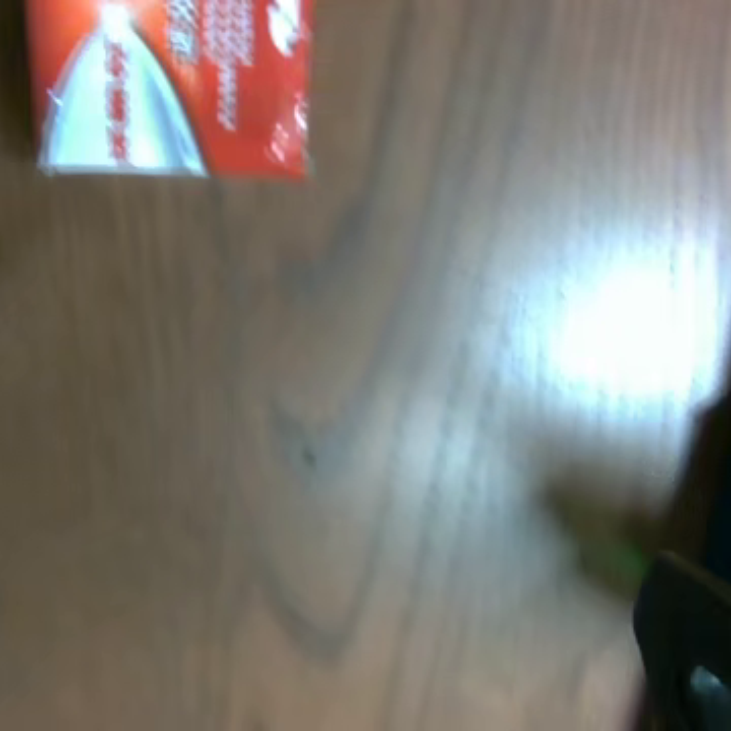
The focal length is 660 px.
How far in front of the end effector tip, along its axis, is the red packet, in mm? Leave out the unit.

149

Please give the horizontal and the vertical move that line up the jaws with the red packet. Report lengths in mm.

45 left / 67 up

